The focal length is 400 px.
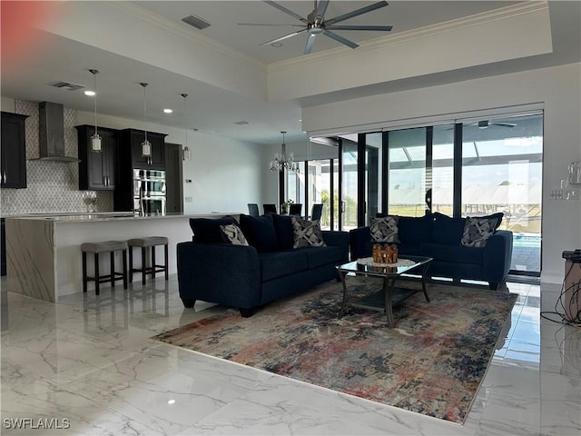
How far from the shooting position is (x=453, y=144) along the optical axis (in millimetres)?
6332

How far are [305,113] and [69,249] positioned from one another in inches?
176

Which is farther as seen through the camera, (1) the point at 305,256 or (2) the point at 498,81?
(2) the point at 498,81

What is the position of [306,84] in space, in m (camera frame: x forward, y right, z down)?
(6.21, 0.25, -2.09)

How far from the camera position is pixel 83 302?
4.43 m

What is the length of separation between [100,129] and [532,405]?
24.5 ft

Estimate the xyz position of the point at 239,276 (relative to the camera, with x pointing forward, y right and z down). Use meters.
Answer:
(3.72, -0.48, 0.55)

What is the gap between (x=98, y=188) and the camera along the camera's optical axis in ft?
23.9

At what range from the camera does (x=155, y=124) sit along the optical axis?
27.8 ft

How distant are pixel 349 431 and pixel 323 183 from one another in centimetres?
946

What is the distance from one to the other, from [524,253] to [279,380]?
501 centimetres

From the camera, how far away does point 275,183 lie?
11.7m

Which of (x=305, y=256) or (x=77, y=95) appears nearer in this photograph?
(x=305, y=256)

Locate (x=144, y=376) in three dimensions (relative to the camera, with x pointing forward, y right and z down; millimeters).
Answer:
(2500, -922, 1002)

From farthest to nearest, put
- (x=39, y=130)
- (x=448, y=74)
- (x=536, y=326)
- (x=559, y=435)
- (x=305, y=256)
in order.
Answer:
(x=39, y=130) → (x=448, y=74) → (x=305, y=256) → (x=536, y=326) → (x=559, y=435)

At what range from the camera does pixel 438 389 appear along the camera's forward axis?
231 cm

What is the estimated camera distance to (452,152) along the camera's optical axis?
6.37 m

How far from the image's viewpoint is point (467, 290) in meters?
4.79

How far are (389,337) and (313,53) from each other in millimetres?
4450

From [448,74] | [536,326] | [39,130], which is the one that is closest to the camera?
[536,326]

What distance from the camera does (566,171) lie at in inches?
202

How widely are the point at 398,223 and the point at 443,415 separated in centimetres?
428

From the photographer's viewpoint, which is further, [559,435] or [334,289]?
[334,289]
